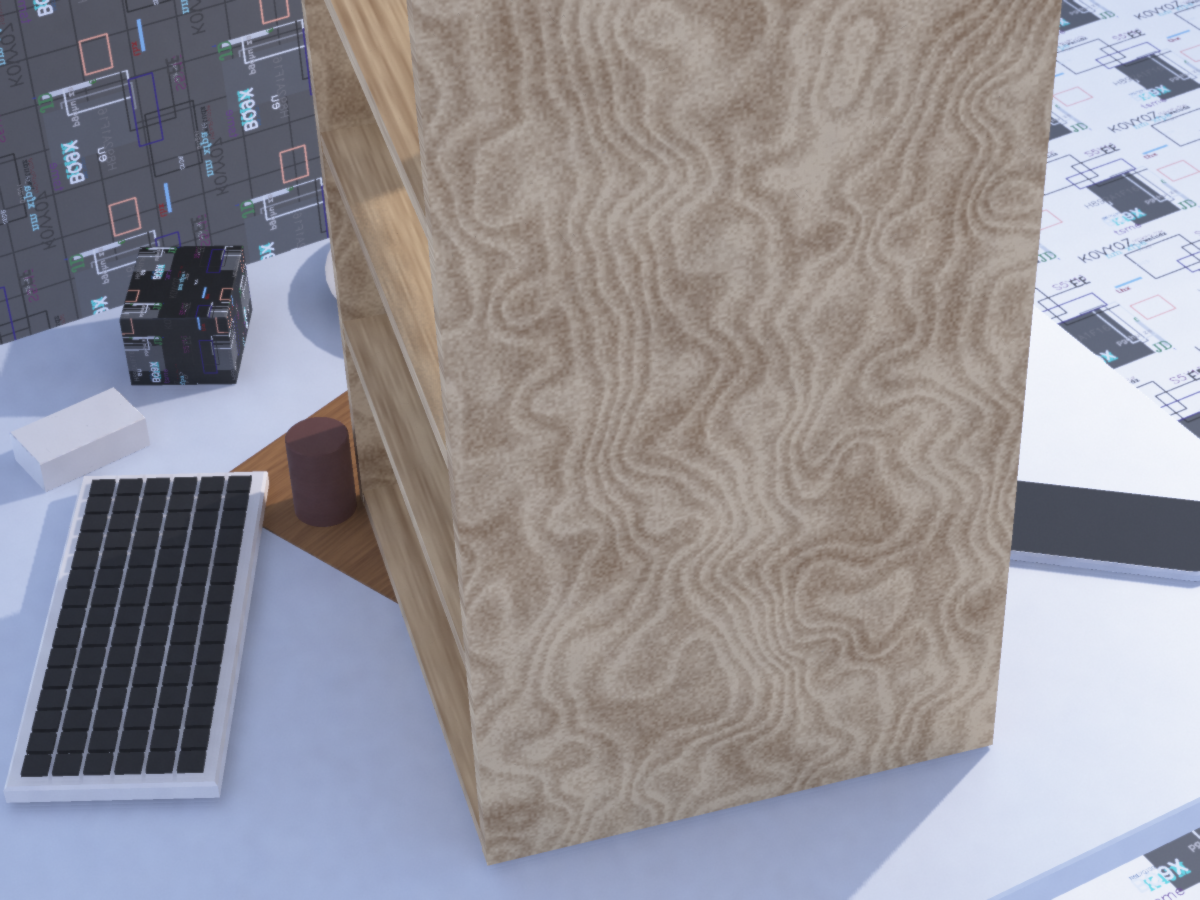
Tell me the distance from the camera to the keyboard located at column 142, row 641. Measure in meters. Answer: 1.61
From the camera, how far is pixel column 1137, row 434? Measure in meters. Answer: 1.78
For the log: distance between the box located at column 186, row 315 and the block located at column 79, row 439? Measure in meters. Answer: 0.12
